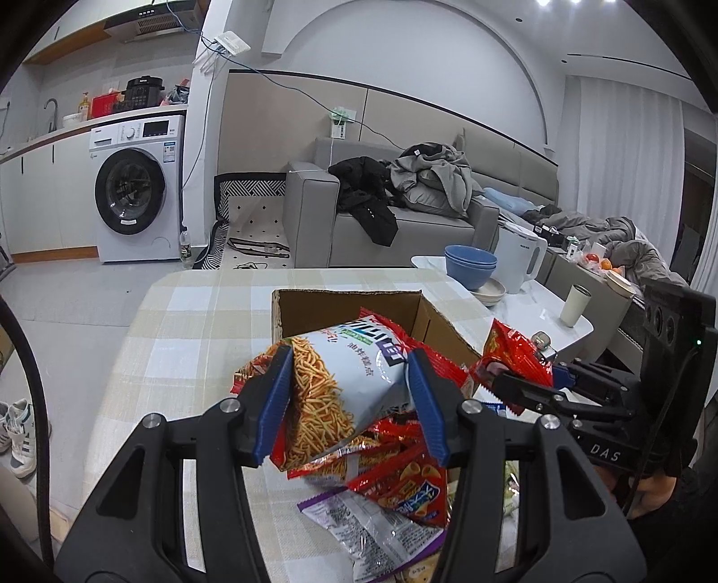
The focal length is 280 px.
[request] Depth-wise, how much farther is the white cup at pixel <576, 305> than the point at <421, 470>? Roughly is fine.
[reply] The gap is 72 cm.
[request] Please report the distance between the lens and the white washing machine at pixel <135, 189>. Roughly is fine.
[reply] The depth is 155 cm.
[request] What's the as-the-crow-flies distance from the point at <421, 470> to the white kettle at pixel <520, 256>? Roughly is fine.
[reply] Just about 123 cm.
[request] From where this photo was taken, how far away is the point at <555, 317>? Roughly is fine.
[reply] I'd say 108 cm.
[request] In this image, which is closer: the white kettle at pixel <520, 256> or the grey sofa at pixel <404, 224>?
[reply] The white kettle is closer to the camera.
